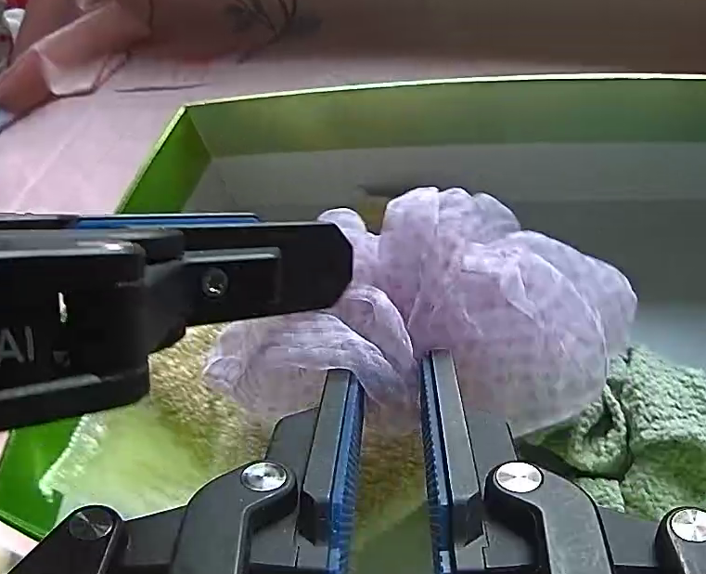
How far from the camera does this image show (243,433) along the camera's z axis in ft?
0.60

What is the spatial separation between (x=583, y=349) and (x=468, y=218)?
4.7 cm

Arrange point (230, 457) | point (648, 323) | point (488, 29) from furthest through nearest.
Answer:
point (488, 29) → point (648, 323) → point (230, 457)

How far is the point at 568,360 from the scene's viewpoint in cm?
13.0

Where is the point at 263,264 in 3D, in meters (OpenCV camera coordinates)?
(-0.016, -0.004, 0.103)

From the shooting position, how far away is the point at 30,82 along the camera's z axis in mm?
451

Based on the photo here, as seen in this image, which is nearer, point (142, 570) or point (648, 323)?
point (142, 570)

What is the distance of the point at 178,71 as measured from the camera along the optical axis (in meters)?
0.43

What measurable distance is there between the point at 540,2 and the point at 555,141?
0.615ft

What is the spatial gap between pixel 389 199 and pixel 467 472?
201 mm

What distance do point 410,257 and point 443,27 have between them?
0.31m

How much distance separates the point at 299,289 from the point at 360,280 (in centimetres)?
3.3

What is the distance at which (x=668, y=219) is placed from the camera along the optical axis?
9.25 inches

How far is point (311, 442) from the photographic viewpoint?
93mm

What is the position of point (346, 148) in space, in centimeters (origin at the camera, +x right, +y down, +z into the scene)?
(-0.3, -6.4, 26.0)

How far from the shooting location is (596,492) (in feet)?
0.53

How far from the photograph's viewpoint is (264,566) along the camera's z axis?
69 mm

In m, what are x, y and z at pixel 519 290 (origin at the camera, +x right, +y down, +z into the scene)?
(0.040, 0.001, 0.134)

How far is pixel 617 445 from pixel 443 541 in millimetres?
116

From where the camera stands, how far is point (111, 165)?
0.37 m

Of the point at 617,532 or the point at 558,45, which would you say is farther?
the point at 558,45

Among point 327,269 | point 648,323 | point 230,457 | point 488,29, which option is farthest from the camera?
point 488,29

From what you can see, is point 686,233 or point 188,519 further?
point 686,233
